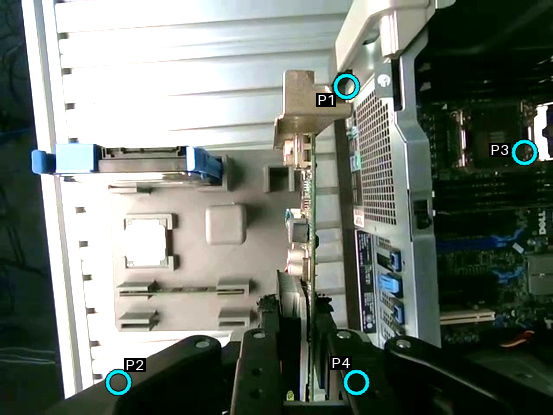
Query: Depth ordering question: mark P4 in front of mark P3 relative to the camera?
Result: Yes
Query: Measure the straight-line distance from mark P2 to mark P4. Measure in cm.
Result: 5.8 centimetres
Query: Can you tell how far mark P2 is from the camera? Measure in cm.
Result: 8.2 centimetres
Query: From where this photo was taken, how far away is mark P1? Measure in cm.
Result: 36.4 centimetres
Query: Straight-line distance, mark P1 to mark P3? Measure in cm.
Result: 21.3 centimetres
